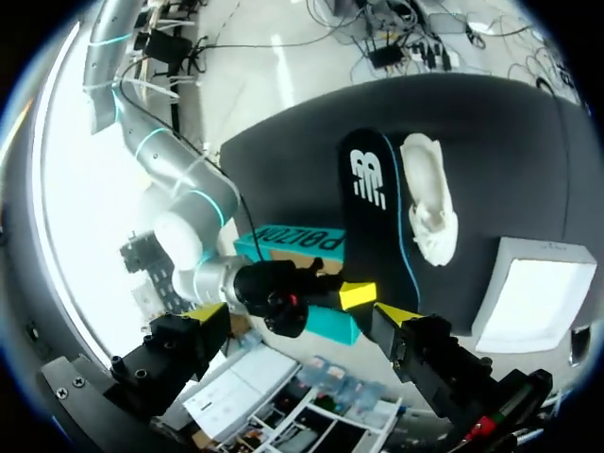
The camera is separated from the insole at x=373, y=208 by 0.2 m.
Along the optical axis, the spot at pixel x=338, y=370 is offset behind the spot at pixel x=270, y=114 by 0.6 m.
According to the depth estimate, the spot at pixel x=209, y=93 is 1.8 m from the camera.
